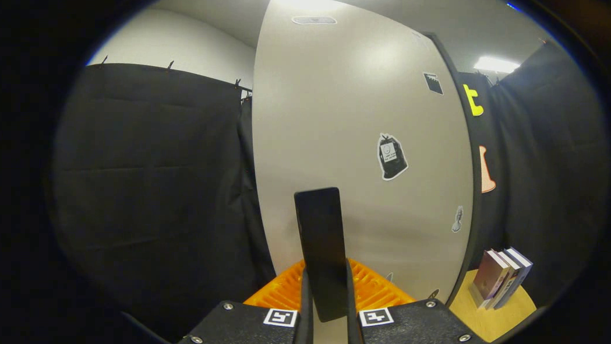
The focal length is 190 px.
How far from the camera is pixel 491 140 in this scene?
2.730ft

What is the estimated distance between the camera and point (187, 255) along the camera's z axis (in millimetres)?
769

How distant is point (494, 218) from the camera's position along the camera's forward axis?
2.499 ft

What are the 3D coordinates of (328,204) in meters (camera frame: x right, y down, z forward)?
(0.016, 0.026, 0.131)

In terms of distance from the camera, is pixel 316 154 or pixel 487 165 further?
pixel 487 165

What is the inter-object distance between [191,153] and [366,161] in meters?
1.075

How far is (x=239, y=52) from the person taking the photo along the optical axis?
176.8 cm

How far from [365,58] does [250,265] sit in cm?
124.1

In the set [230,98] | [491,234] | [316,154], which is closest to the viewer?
[316,154]

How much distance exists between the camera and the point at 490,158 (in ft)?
2.741

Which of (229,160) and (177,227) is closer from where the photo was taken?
(177,227)

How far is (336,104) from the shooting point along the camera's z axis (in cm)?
15.9

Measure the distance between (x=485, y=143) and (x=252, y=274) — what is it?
1867 mm

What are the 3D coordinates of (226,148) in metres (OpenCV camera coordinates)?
(-0.529, -0.182, 1.197)

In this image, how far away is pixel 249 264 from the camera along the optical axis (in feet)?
3.352

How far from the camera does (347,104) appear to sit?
0.160 metres

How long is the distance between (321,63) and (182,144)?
3.371 ft

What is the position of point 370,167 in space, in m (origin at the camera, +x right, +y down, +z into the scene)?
(0.056, -0.005, 0.160)

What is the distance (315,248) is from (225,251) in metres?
1.048

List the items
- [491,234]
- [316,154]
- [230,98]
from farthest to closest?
[230,98] → [491,234] → [316,154]

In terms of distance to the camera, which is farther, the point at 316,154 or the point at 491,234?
the point at 491,234

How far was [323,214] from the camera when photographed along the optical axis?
0.130m

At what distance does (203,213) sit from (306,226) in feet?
3.302
